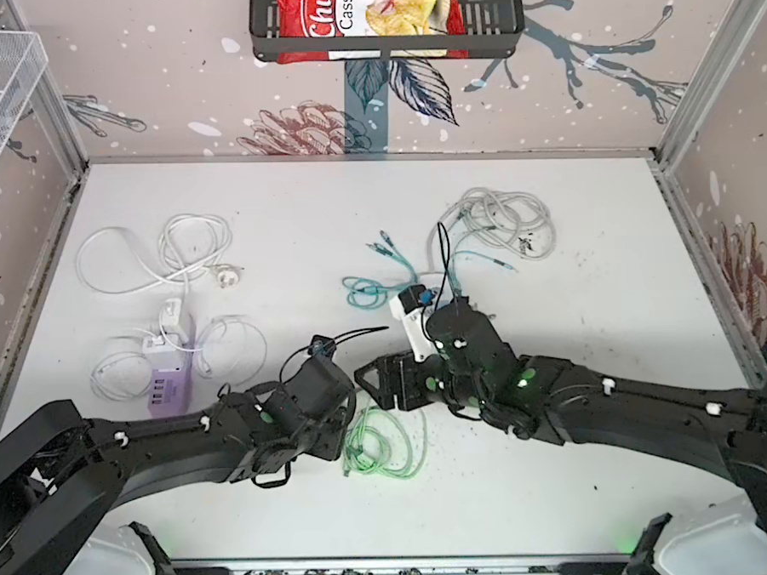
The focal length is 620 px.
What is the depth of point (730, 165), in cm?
108.3
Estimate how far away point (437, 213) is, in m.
1.150
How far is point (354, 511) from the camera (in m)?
0.832
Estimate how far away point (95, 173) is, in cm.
124.5
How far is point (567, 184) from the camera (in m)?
1.230
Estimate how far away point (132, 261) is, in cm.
104.3
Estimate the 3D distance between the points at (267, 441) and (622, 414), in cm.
33.3
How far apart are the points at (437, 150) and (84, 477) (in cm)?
98.2
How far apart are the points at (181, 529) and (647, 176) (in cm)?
104.6
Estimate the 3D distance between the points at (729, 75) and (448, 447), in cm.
82.9
